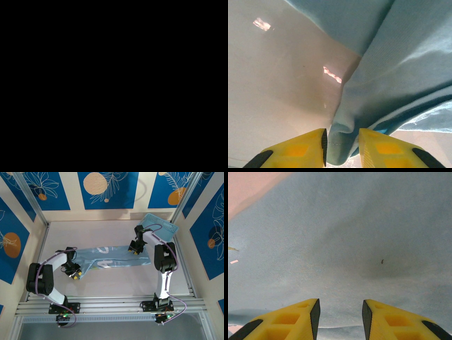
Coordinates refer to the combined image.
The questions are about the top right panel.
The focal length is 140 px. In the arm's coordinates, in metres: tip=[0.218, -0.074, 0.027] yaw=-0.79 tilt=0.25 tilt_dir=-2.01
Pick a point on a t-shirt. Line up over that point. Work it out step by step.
T-shirt: pixel (396, 70)
Spot straight below the gripper: (341, 123)
Gap right in the picture ≈ 0.032 m
Gap up in the picture ≈ 0.043 m
Picture right, in the arm's axes = (cos(yaw), sin(yaw)) = (cos(-0.79), sin(-0.79)) = (0.704, -0.710)
Picture up, in the arm's axes = (-sin(yaw), cos(yaw)) = (0.710, 0.704)
Move = gap right · picture right + gap up · picture up = 0.032 · (0.704, -0.710) + 0.043 · (0.710, 0.704) = (0.053, 0.008) m
Goal = tip + move = (0.218, -0.074) + (0.053, 0.008) = (0.271, -0.066) m
Length of the move = √(0.053² + 0.008²) = 0.054 m
Lined up to begin with (within 0.02 m)? 0.054 ≥ 0.02, so no
